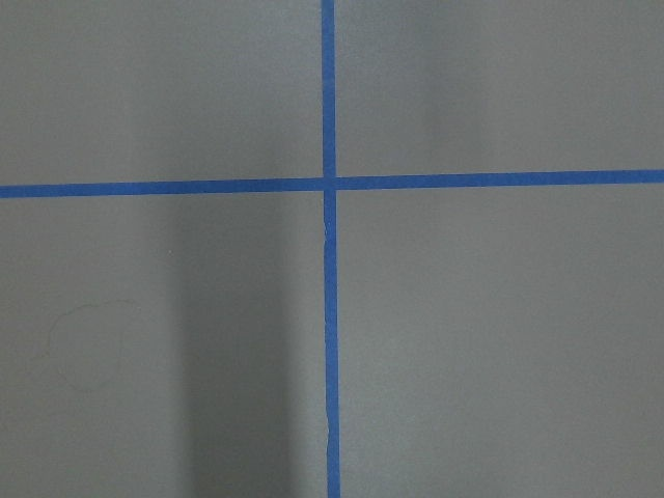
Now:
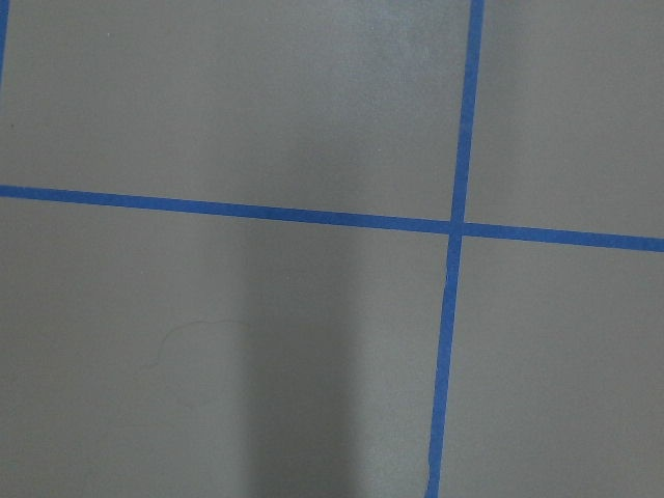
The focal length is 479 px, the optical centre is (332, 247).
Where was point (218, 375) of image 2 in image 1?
[112, 356]
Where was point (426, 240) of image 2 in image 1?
[302, 198]
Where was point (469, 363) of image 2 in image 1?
[356, 314]
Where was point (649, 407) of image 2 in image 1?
[529, 335]
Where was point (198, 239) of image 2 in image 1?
[76, 222]
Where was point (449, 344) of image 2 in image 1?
[335, 298]
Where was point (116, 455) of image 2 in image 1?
[19, 449]
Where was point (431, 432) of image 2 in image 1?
[326, 385]
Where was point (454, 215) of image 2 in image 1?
[328, 171]
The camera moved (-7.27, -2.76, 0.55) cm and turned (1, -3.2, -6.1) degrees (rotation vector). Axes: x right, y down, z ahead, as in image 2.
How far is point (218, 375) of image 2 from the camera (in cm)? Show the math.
Match in image 1: (112, 356)
Lens distortion: small
Corrected for the turn = (112, 356) rotated by (-1, 3.2, 6.1) degrees = (132, 340)
Shift in x = 132 − 218 = -86 px
Pixels from centre = 132 − 332 = -200 px
Depth = (focal length × move right − pixels from centre × move ahead) ÷ shift = (479 × (-7.27) − (-200) × 0.55) ÷ (-86) = (-3482.33 − (-110)) ÷ (-86) = -3372.33 ÷ (-86) = 39.2 cm
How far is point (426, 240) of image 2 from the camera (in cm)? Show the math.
Match in image 1: (302, 198)
Lens distortion: small
Corrected for the turn = (302, 198) rotated by (-1, 3.2, 6.1) degrees = (334, 205)
Shift in x = 334 − 426 = -92 px
Pixels from centre = 334 − 332 = 2 px
Depth = (focal length × move right − pixels from centre × move ahead) ÷ shift = (479 × (-7.27) − 2 × 0.55) ÷ (-92) = (-3482.33 − 1.1) ÷ (-92) = -3483.43 ÷ (-92) = 37.9 cm
